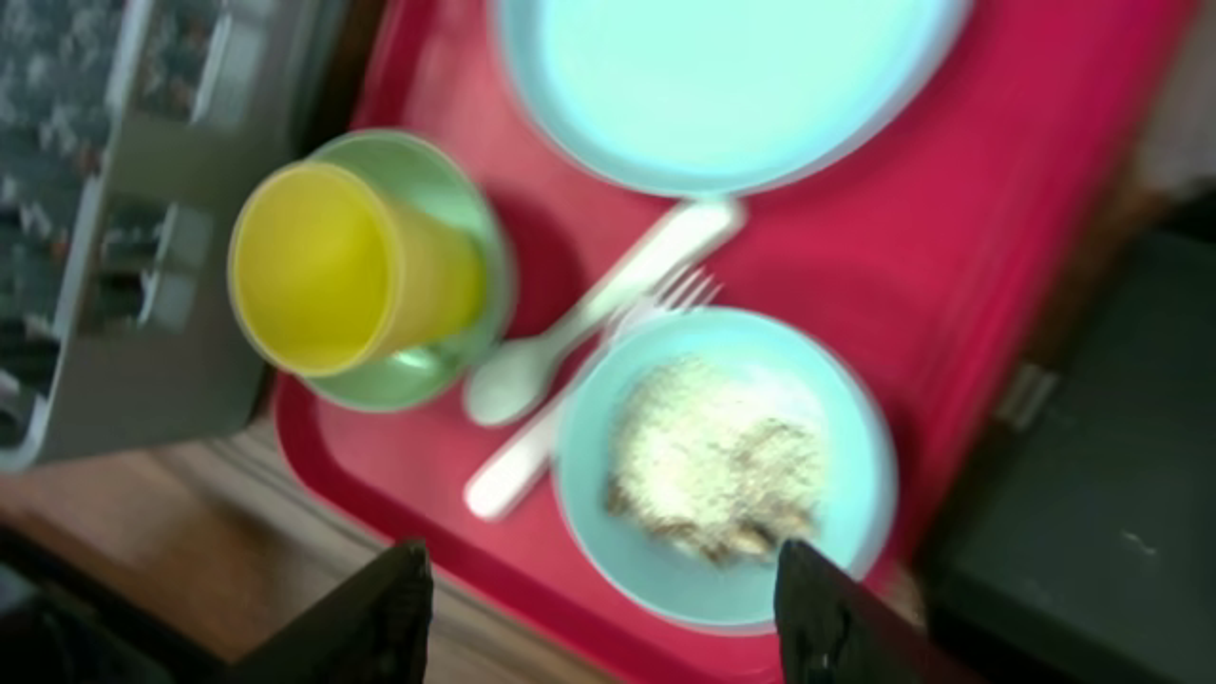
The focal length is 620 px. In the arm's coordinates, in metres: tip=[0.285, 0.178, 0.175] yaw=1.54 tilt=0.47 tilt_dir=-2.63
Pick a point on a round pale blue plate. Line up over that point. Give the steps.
Round pale blue plate: pixel (698, 95)
Going straight down, the gripper lands at: (706, 412)
Offset right in the picture ≈ -0.005 m
Offset up in the picture ≈ 0.134 m
Picture right, in the arm's axes = (cos(yaw), sin(yaw)) = (cos(1.54), sin(1.54)) = (0.031, 1.000)
Picture up, in the arm's axes = (-sin(yaw), cos(yaw)) = (-1.000, 0.031)
Move = offset right * picture right + offset up * picture up = -0.005 * (0.031, 1.000) + 0.134 * (-1.000, 0.031) = (-0.134, -0.001) m
New position = tip + move = (0.285, 0.178) + (-0.134, -0.001) = (0.151, 0.177) m
Length of the move = sqrt((-0.134)^2 + (-0.001)^2) = 0.134 m
Lined up before the move (within 0.02 m)? 0.134 >= 0.02, so no
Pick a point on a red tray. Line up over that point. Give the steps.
Red tray: pixel (897, 253)
Going straight down, the gripper lands at: (706, 412)
Offset right in the picture ≈ 0.074 m
Offset up in the picture ≈ 0.064 m
Picture right, in the arm's axes = (cos(yaw), sin(yaw)) = (cos(1.54), sin(1.54)) = (0.031, 1.000)
Picture up, in the arm's axes = (-sin(yaw), cos(yaw)) = (-1.000, 0.031)
Move = offset right * picture right + offset up * picture up = 0.074 * (0.031, 1.000) + 0.064 * (-1.000, 0.031) = (-0.062, 0.076) m
New position = tip + move = (0.285, 0.178) + (-0.062, 0.076) = (0.223, 0.254) m
Length of the move = sqrt((-0.062)^2 + 0.076^2) = 0.098 m
Lined up before the move (within 0.02 m)? 0.098 >= 0.02, so no
